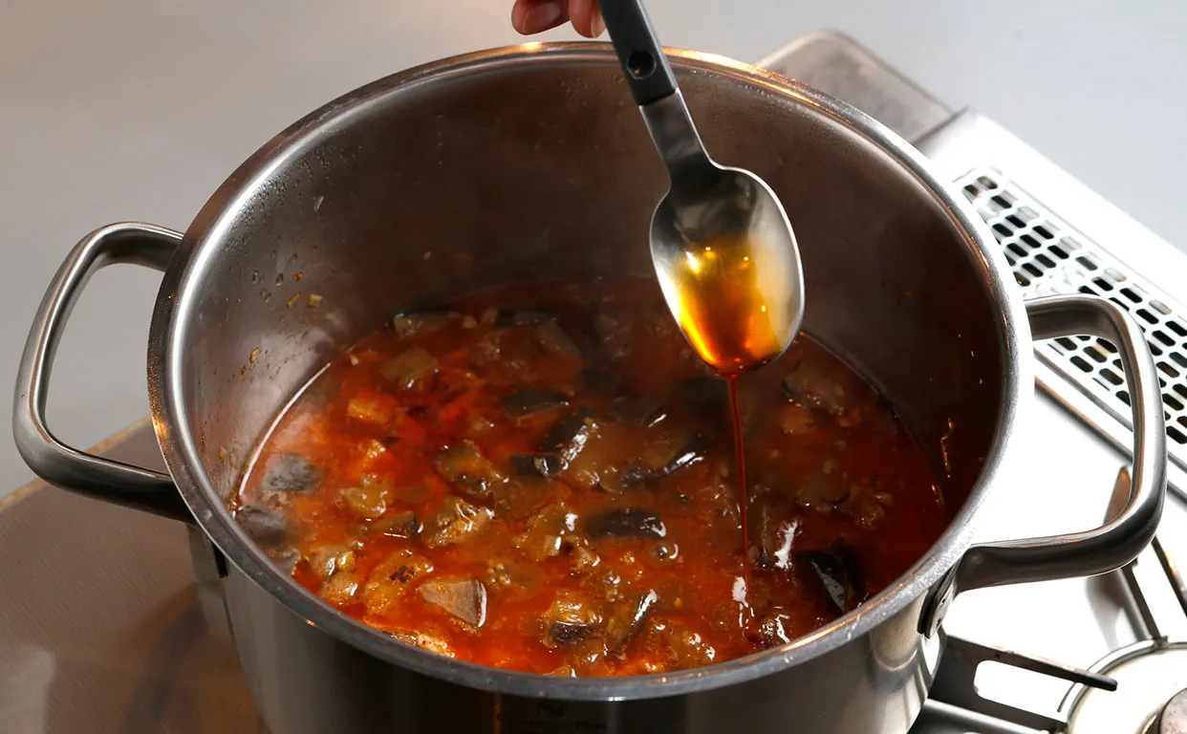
viewer distance to the chopped vegetable bit at (626, 524) (centimeters): 52
camera-to-eggplant piece at (666, 459) distance (centimeters): 54
farther-by pixel (97, 412) vs pixel (545, 622) (centimeters): 9
camera-to-spoon bowl at (729, 269) distance (centimeters): 51
depth reading for pixel (1051, 439) (centimeters): 54
pixel (1061, 319) depth (centimeters): 48
dist the chopped vegetable bit at (626, 524) to pixel (1061, 319) (centimeters): 14
3D distance between the spoon bowl at (729, 269) and the eggplant piece at (666, 459) (centimeters): 7
